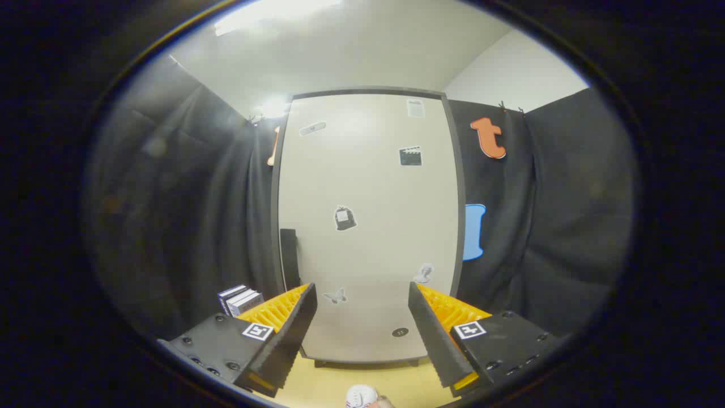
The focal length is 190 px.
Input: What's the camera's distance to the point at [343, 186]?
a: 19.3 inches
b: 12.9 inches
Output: b: 12.9 inches
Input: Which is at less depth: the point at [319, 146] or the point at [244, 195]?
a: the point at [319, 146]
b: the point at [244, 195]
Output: a: the point at [319, 146]
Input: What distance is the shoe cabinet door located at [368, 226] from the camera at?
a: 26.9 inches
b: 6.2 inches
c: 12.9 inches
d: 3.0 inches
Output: c: 12.9 inches
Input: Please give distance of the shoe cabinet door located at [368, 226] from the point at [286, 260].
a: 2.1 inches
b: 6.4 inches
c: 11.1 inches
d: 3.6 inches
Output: b: 6.4 inches
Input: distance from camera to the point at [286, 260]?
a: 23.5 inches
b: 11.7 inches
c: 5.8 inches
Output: b: 11.7 inches
